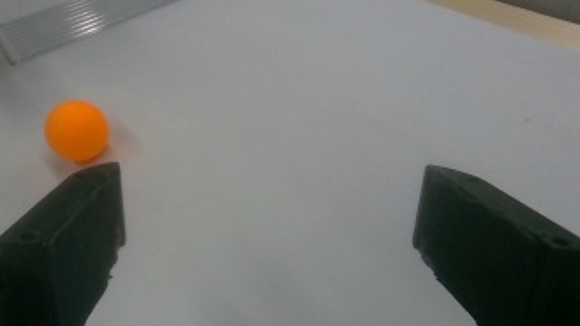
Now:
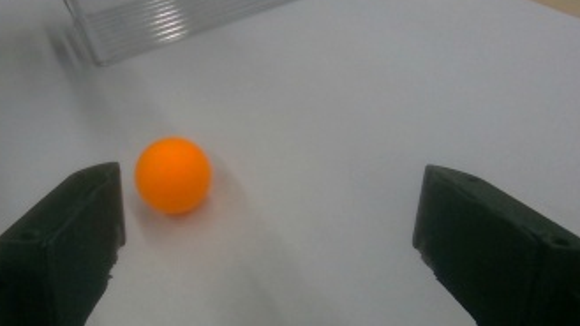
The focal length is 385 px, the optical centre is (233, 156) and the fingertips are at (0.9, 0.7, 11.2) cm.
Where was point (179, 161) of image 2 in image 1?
[81, 119]
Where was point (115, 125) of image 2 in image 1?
[33, 112]
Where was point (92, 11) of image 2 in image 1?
[1, 18]
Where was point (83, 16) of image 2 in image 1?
out of view
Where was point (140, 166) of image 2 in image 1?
[48, 124]
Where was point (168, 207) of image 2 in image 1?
[73, 155]
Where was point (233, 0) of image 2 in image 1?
[130, 2]
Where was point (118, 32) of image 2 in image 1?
[29, 36]
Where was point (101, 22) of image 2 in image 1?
[12, 28]
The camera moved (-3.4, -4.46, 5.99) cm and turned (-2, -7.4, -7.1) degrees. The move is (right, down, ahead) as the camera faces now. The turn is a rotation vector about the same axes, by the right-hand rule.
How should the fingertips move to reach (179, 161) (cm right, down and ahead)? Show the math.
Match in image 1: (81, 119)
Lens distortion: small
Corrected for the turn = (81, 119) rotated by (2, 7.4, 7.1) degrees = (142, 92)
Shift in y = 92 - 161 = -69 px
Pixels from centre = 92 - 156 = -64 px
Depth = (focal length * move down - pixels from centre * move ahead) / shift = (385 * (-4.46) - (-64) * 5.99) / (-69) = (-1717.1 - (-383.36)) / (-69) = -1333.74 / (-69) = 19.3 cm
Right of the camera = (x - centre x) * depth / focal length = (179 - 233) * 19.3 / 385 = -2.7 cm
Down from the camera = (y - centre y) * depth / focal length = (161 - 156) * 19.3 / 385 = 0.3 cm
From the fingertips = (right, down, depth) - fingertips = (-2.7, 0.3, 19.3) - (0.9, 0.7, 11.2) = (-3.6, -0.4, 8.1) cm
Is that point where the fingertips would close? no
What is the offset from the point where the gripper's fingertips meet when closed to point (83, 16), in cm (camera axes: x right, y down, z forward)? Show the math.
Match in image 1: out of view, so can't triangulate
Estimated depth ~ 28.3 cm
Right of the camera = (x - centre x) * depth / focal length = (83 - 233) * 28.3 / 385 = -11.0 cm
Down from the camera = (y - centre y) * depth / focal length = (16 - 156) * 28.3 / 385 = -10.3 cm
From the fingertips = (right, down, depth) - fingertips = (-11.0, -10.3, 28.3) - (0.9, 0.7, 11.2) = (-11.9, -11.0, 17.1) cm
Is that point where the fingertips would close? no
